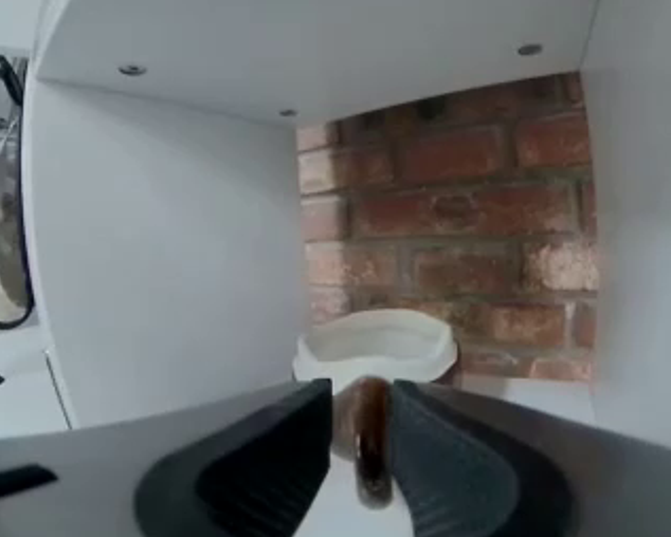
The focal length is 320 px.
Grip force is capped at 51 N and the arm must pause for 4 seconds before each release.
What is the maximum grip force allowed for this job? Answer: The grip force is capped at 51 N.
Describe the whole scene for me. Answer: The view looks into a white shelf or cabinet compartment with a red-brown brick wall visible behind it. Two dark gripper fingers reach in from the bottom and close around a glossy brown piece. Just beyond them is a white, rounded, open-topped rim.
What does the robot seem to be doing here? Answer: It seems to be picking up or placing an object inside a white shelf compartment.
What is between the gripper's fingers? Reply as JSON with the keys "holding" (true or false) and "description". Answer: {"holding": true, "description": "a glossy brown, rounded piece that looks like a handle"}
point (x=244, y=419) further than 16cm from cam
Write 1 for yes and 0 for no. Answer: 0
